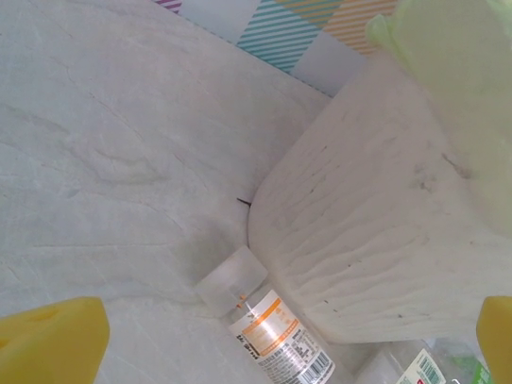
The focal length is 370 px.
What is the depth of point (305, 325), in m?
0.343
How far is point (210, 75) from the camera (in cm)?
46.1
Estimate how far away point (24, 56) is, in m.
0.349
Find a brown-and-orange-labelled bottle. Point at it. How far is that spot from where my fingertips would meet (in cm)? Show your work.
Where the fingertips would meet: at (292, 316), depth: about 9.3 cm
Brown-and-orange-labelled bottle: at (293, 357), depth: about 29.4 cm
Ahead = object depth - fingertip depth = 29.4 - 9.3 = 20.1 cm
Right of the fingertips: about 0.2 cm
Down from the fingertips: about 10.9 cm
Total distance = sqrt(ahead^2 + right^2 + down^2) = sqrt(20.1^2 + 0.2^2 + 10.9^2) = 22.9 cm
